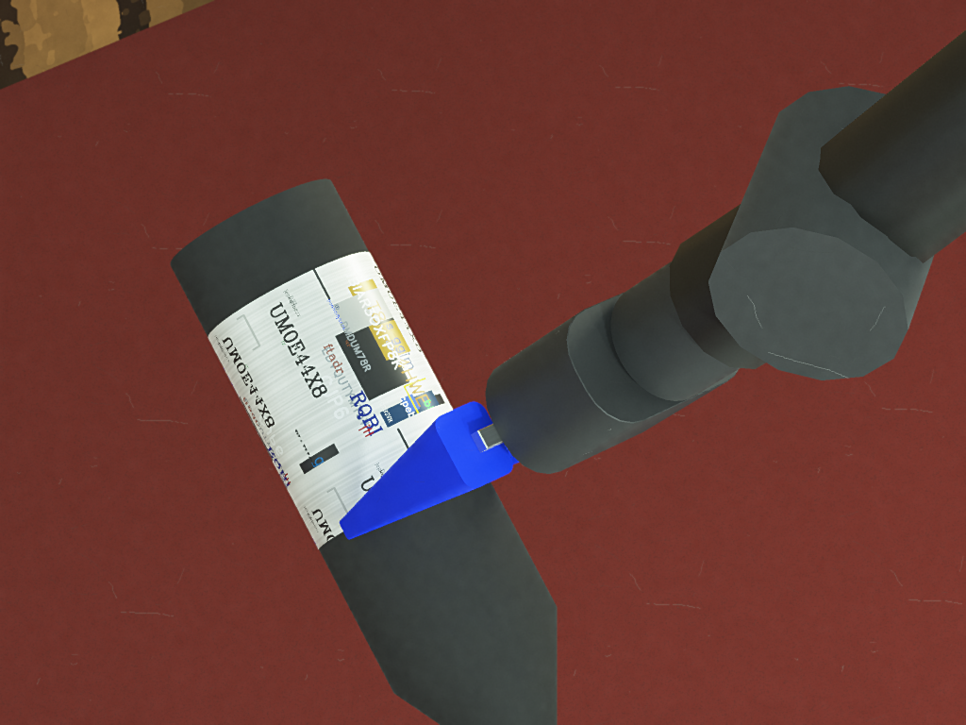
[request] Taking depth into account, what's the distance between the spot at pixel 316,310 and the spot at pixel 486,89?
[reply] around 1.88 meters
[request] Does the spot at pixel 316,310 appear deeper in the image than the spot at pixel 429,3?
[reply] no
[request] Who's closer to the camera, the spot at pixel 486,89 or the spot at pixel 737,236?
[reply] the spot at pixel 737,236
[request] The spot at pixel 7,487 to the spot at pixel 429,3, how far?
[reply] around 0.81 meters
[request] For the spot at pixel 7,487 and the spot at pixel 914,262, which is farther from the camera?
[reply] the spot at pixel 7,487
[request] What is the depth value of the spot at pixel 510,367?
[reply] around 1.35 meters
